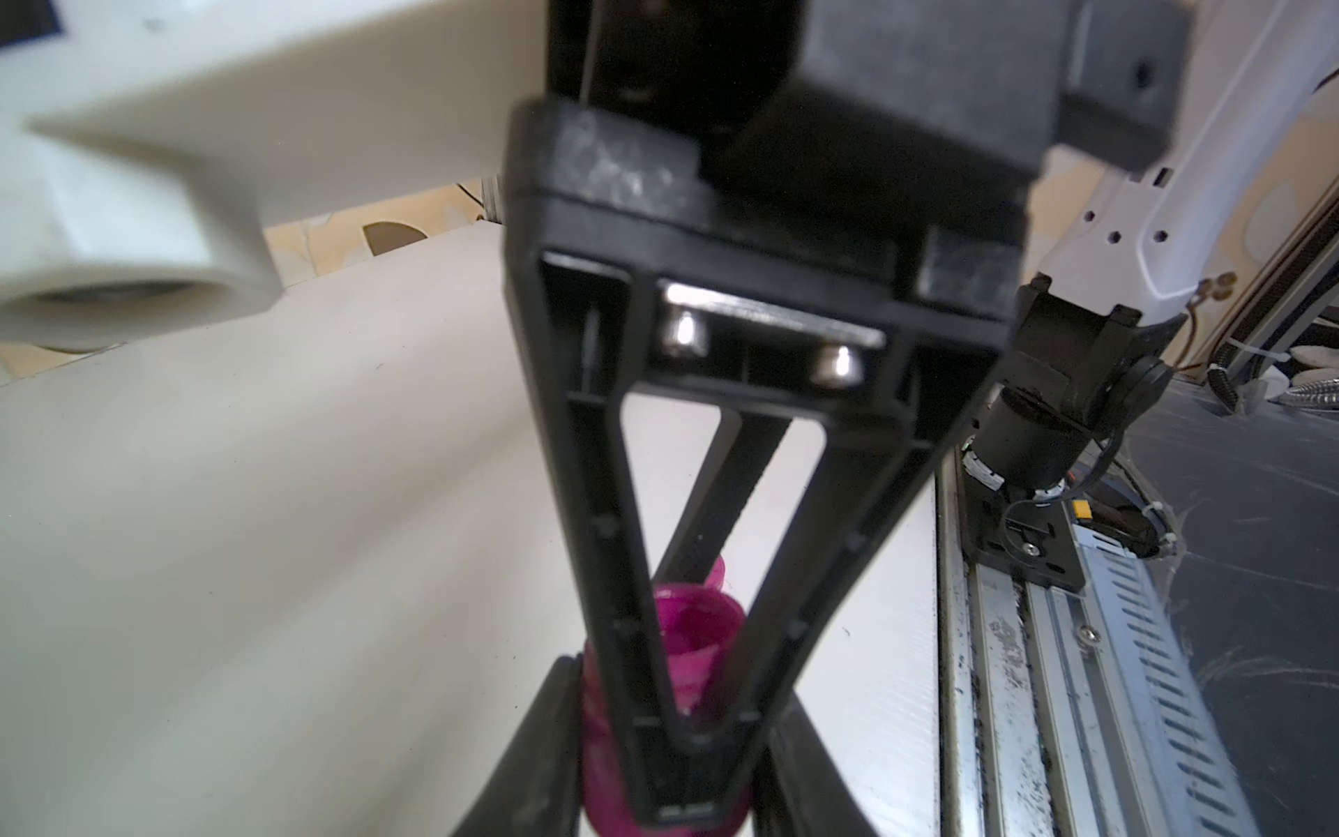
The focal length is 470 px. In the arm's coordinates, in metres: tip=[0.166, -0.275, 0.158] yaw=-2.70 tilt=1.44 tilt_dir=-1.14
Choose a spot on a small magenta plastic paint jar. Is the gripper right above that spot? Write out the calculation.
Small magenta plastic paint jar: pixel (699, 614)
Going straight down, the gripper lands at: (668, 678)
Gap right in the picture ≈ 0.005 m
Gap up in the picture ≈ 0.003 m
Picture right, in the arm's axes = (cos(yaw), sin(yaw)) = (cos(-2.70), sin(-2.70)) = (-0.904, -0.427)
Picture up, in the arm's axes = (-sin(yaw), cos(yaw)) = (0.427, -0.904)
Move = gap right * picture right + gap up * picture up = 0.005 * (-0.904, -0.427) + 0.003 * (0.427, -0.904) = (-0.003, -0.005) m
New position = tip + move = (0.166, -0.275) + (-0.003, -0.005) = (0.163, -0.280) m
Distance to move = sqrt((-0.003)^2 + (-0.005)^2) = 0.006 m
Lined up (within 0.02 m)? 0.006 < 0.02, so yes
